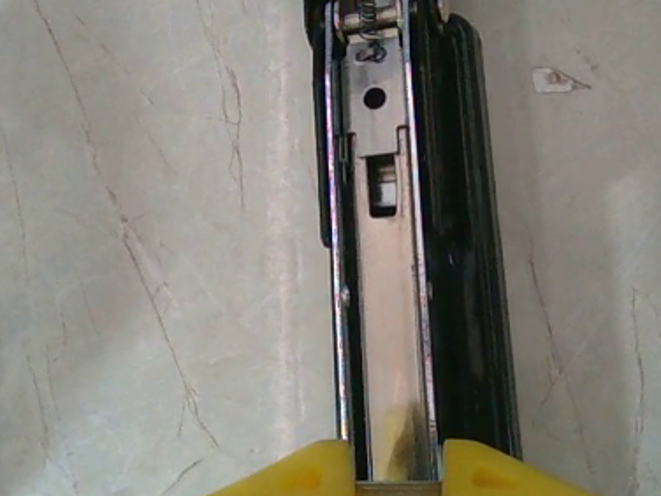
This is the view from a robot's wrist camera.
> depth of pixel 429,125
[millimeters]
114 millimetres
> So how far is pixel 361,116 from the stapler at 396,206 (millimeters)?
17 millimetres
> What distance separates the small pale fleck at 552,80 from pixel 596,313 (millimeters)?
47 millimetres
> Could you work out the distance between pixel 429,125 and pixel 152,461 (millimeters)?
100 millimetres
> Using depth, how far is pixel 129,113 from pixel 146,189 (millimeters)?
19 millimetres
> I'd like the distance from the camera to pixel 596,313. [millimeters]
128 millimetres
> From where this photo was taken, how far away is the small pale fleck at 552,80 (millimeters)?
133 millimetres
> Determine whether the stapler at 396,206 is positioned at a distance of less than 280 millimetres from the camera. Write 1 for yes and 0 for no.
1
